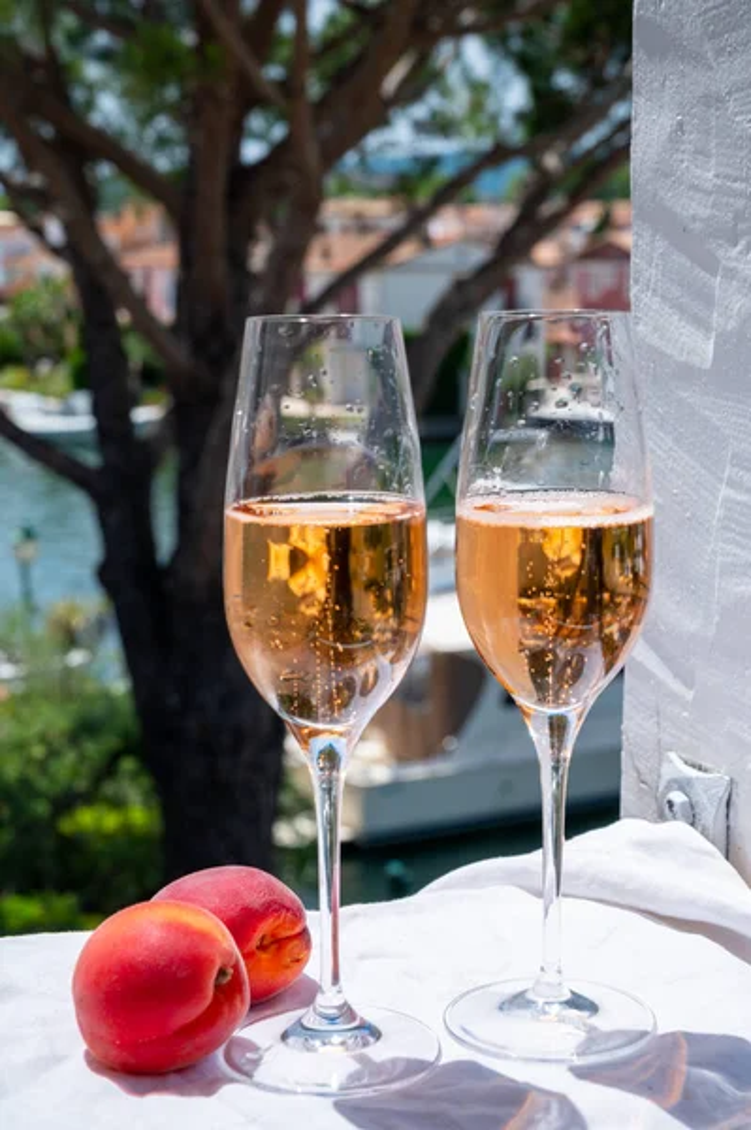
I need to know if the champagne flute stem at 330,878 is closer than 50 cm to the camera.
=> no
How far off is the spot at 405,925 from whoever took this picture?
=> ~73.6 cm
Find the distance between the spot at 405,925 and the champagne flute stem at 330,878.
=> ~6.0 cm
How far away from the viewer does the peach with red skin at 159,987 sit?
=> ~67.6 cm
From this vantage point, how far off is the champagne flute at 326,626?
=> ~68.1 cm
Depth reading at the spot at 695,614?
=> ~76.8 cm
In the actual world, the champagne flute at 326,626 is how far from the peach with red skin at 159,987?
=> ~11.7 cm
Has the spot at 313,637 got more than 36 cm of space between it and the camera?
=> yes
